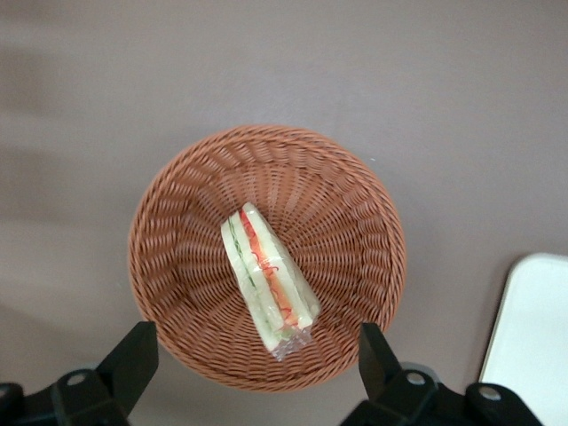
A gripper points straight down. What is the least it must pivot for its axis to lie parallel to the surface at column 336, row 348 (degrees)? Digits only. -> 35
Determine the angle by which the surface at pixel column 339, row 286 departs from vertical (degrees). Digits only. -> 88
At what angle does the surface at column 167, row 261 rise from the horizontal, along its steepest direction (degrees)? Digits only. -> 60
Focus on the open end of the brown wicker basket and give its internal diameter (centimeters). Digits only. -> 27.4
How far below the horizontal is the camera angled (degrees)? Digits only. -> 81
